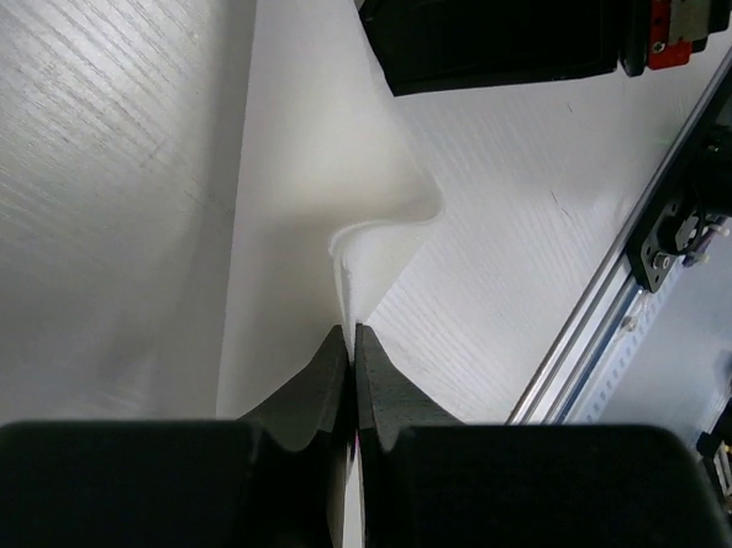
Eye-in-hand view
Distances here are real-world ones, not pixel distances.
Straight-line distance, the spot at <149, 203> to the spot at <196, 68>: 4.1 centimeters.
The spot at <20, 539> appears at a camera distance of 2.9 centimeters.
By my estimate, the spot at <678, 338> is 49.1 centimeters from the camera.
